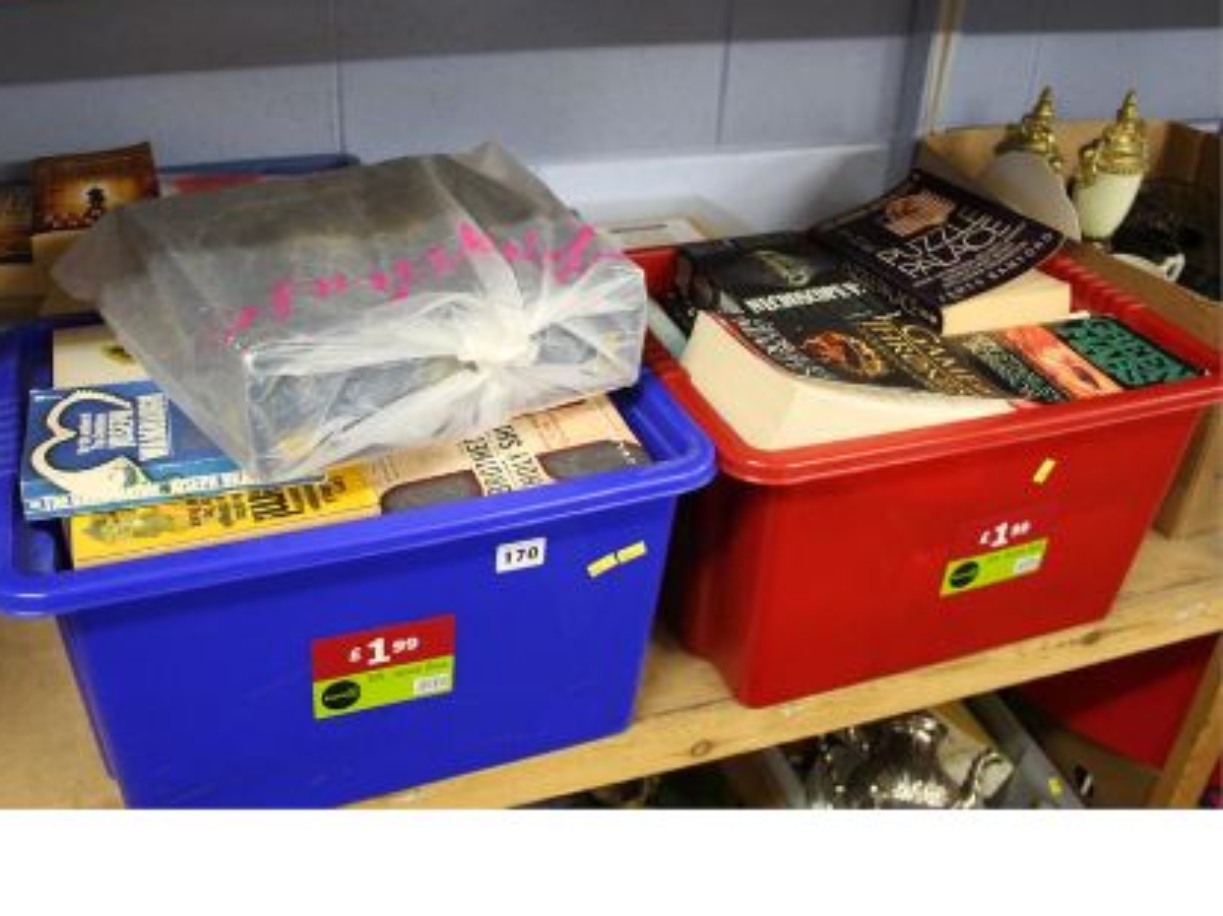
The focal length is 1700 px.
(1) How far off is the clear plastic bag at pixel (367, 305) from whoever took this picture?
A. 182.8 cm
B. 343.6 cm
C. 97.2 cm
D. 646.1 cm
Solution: C.
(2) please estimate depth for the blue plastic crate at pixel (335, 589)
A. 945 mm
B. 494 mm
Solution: A.
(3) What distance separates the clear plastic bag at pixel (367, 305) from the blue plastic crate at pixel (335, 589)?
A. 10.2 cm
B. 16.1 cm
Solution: B.
